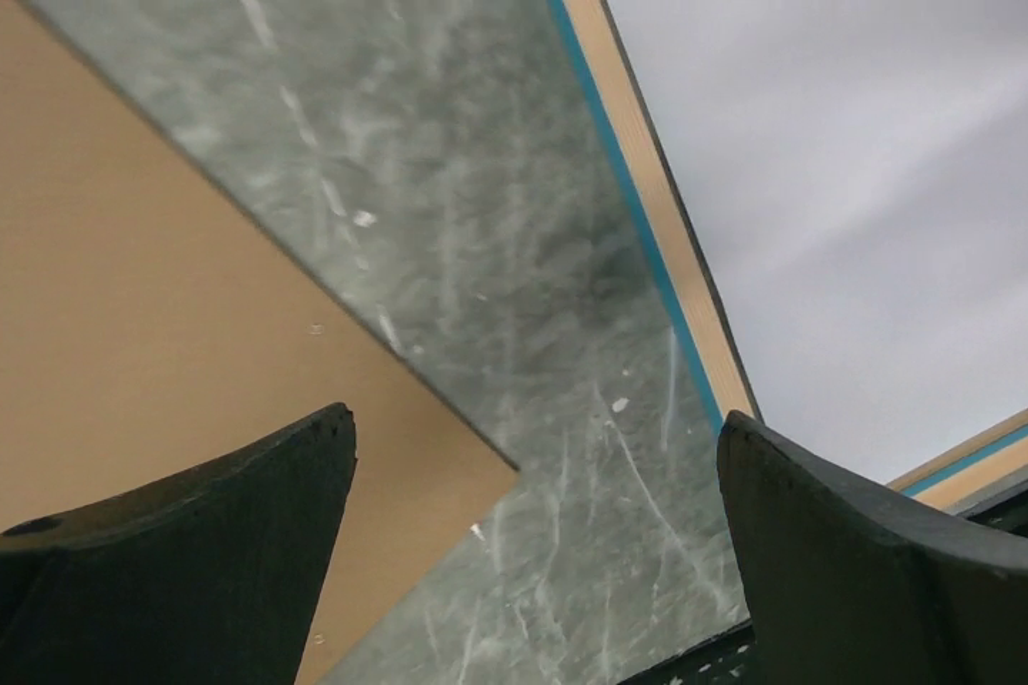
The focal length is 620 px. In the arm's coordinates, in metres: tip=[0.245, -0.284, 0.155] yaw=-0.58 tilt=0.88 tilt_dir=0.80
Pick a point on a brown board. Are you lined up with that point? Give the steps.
Brown board: pixel (152, 338)
Going straight down, the gripper lands at: (480, 376)
Error right in the picture ≈ -0.136 m
Error up in the picture ≈ 0.015 m
Picture right, in the arm's axes = (cos(yaw), sin(yaw)) = (cos(-0.58), sin(-0.58)) = (0.836, -0.548)
Picture up, in the arm's axes = (-sin(yaw), cos(yaw)) = (0.548, 0.836)
Move = error right · picture right + error up · picture up = -0.136 · (0.836, -0.548) + 0.015 · (0.548, 0.836) = (-0.105, 0.087) m
Goal = tip + move = (0.245, -0.284) + (-0.105, 0.087) = (0.140, -0.197) m
Length of the move = √((-0.105)² + 0.087²) = 0.136 m
Lined up (within 0.02 m)? 0.136 ≥ 0.02, so no
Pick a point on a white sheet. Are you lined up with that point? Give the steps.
White sheet: pixel (871, 124)
Going straight down, the gripper lands at: (480, 376)
Error right in the picture ≈ 0.189 m
Error up in the picture ≈ 0.125 m
Picture right, in the arm's axes = (cos(yaw), sin(yaw)) = (cos(-0.58), sin(-0.58)) = (0.836, -0.548)
Picture up, in the arm's axes = (-sin(yaw), cos(yaw)) = (0.548, 0.836)
Move = error right · picture right + error up · picture up = 0.189 · (0.836, -0.548) + 0.125 · (0.548, 0.836) = (0.227, 0.001) m
Goal = tip + move = (0.245, -0.284) + (0.227, 0.001) = (0.472, -0.283) m
Length of the move = √(0.227² + 0.001²) = 0.227 m
Lined up (within 0.02 m)? 0.227 ≥ 0.02, so no
